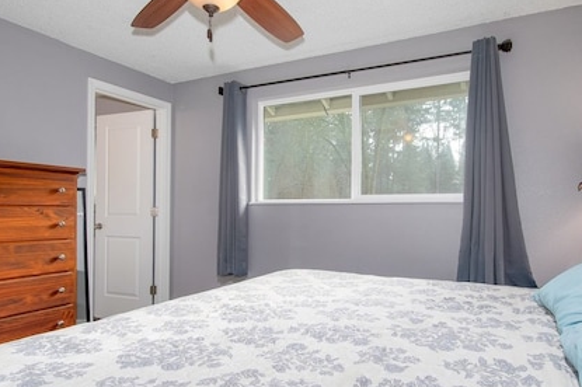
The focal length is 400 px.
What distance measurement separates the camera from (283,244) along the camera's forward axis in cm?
360

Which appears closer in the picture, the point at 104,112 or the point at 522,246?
the point at 522,246

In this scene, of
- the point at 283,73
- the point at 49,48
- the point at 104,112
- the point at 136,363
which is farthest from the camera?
the point at 104,112

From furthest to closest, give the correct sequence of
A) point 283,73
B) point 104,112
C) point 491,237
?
point 104,112 > point 283,73 > point 491,237

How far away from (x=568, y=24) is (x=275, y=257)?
2826mm

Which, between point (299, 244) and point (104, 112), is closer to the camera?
point (299, 244)

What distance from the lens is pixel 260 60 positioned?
364cm

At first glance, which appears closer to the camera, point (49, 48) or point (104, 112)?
point (49, 48)

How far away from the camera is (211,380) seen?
0.92 meters

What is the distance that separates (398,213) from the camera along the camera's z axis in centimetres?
310

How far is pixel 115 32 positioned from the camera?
9.87 ft

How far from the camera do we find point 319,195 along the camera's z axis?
11.6ft

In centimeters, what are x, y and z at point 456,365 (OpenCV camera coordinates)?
(41, 43, 99)

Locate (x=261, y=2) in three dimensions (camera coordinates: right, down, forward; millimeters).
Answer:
(-132, -879, 1806)

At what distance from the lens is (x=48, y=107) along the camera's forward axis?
10.1ft

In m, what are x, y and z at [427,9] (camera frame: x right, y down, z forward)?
(0.92, -1.24, 2.61)

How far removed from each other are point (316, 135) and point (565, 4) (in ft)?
6.67

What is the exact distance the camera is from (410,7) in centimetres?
259

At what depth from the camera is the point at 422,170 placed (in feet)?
10.1

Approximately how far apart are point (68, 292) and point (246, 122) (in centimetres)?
202

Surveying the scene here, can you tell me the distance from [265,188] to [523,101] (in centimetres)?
226

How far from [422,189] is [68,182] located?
99.1 inches

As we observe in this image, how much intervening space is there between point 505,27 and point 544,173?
1061 mm
